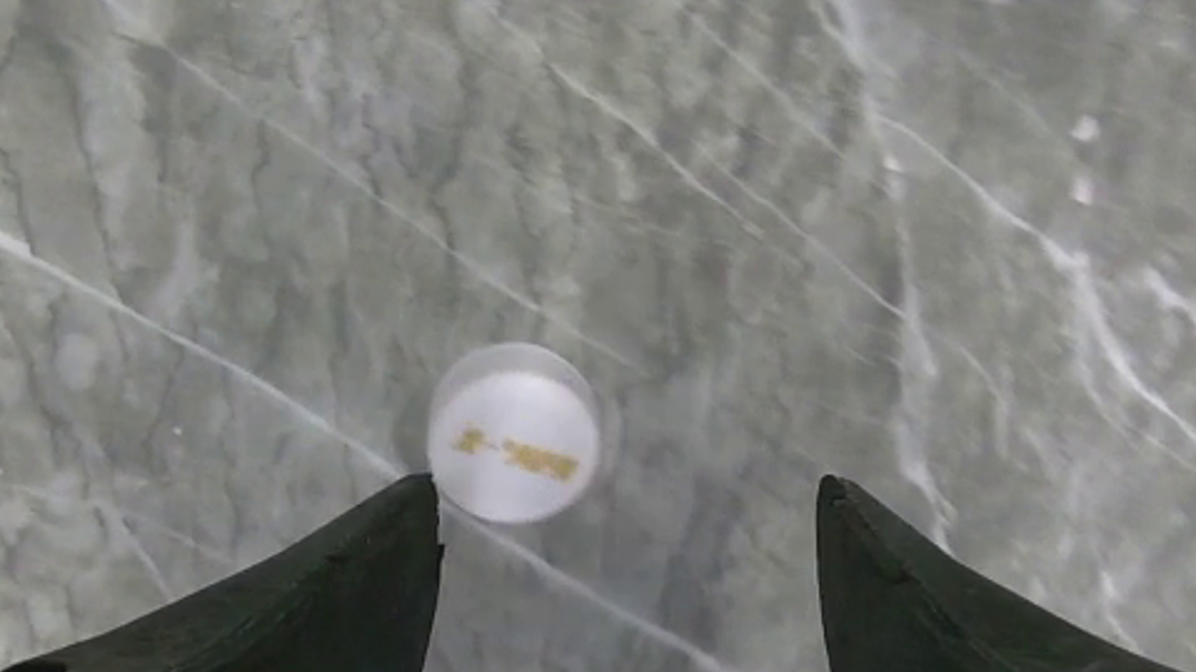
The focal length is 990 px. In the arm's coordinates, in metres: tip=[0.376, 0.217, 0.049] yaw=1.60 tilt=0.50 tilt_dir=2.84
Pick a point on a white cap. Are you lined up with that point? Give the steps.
White cap: pixel (515, 415)
Going straight down, the gripper lands at: (605, 436)
Error right in the image ≈ -0.015 m
Error up in the image ≈ 0.005 m
Image right, in the arm's axes = (cos(yaw), sin(yaw)) = (cos(1.60), sin(1.60)) = (-0.029, 1.000)
Image up, in the arm's axes = (-sin(yaw), cos(yaw)) = (-1.000, -0.029)
Move = error right × image right + error up × image up = -0.015 × (-0.029, 1.000) + 0.005 × (-1.000, -0.029) = (-0.005, -0.015) m
Goal = tip + move = (0.376, 0.217) + (-0.005, -0.015) = (0.371, 0.202) m
Distance to move = √((-0.005)² + (-0.015)²) = 0.016 m
Lined up (within 0.02 m)? 0.016 < 0.02, so yes
